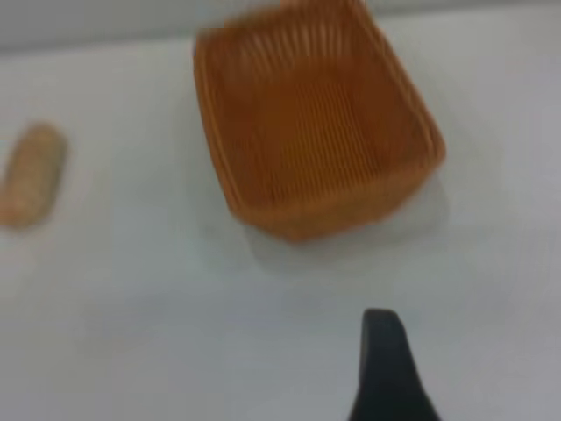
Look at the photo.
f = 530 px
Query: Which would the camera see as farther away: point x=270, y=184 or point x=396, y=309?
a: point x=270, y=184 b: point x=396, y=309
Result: a
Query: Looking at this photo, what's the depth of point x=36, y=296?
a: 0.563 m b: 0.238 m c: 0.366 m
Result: a
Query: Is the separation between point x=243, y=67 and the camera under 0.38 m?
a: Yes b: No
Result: b
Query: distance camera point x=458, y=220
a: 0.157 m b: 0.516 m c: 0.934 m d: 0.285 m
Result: b
